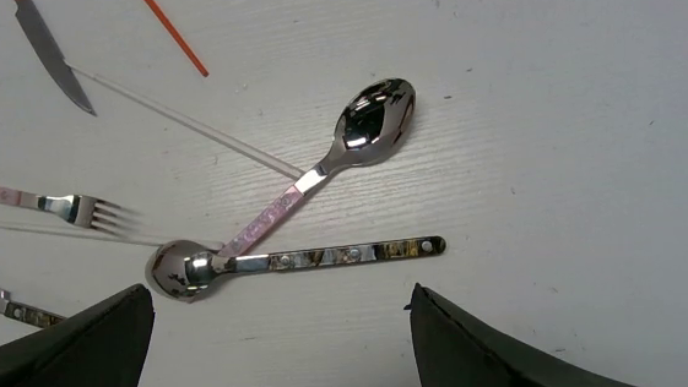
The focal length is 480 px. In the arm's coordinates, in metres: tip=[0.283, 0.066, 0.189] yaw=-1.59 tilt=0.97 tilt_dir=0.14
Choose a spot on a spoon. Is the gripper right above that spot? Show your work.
Spoon: pixel (184, 267)
Where the gripper would land: (352, 286)
Error right in the image ≈ -0.114 m
Error up in the image ≈ 0.012 m
Image right, in the arm's axes = (cos(yaw), sin(yaw)) = (cos(-1.59), sin(-1.59)) = (-0.019, -1.000)
Image up, in the arm's axes = (-sin(yaw), cos(yaw)) = (1.000, -0.019)
Move = error right × image right + error up × image up = -0.114 × (-0.019, -1.000) + 0.012 × (1.000, -0.019) = (0.014, 0.114) m
New position = tip + move = (0.283, 0.066) + (0.014, 0.114) = (0.297, 0.180) m
Length of the move = √(0.014² + 0.114²) = 0.115 m
Lined up (within 0.02 m)? 0.115 ≥ 0.02, so no
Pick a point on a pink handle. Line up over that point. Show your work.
Pink handle: pixel (285, 202)
Where the gripper would land: (352, 286)
Error right in the image ≈ -0.044 m
Error up in the image ≈ 0.056 m
Image right, in the arm's axes = (cos(yaw), sin(yaw)) = (cos(-1.59), sin(-1.59)) = (-0.019, -1.000)
Image up, in the arm's axes = (-sin(yaw), cos(yaw)) = (1.000, -0.019)
Move = error right × image right + error up × image up = -0.044 × (-0.019, -1.000) + 0.056 × (1.000, -0.019) = (0.057, 0.043) m
New position = tip + move = (0.283, 0.066) + (0.057, 0.043) = (0.340, 0.109) m
Length of the move = √(0.057² + 0.043²) = 0.071 m
Lined up already (within 0.02 m)? 0.071 ≥ 0.02, so no
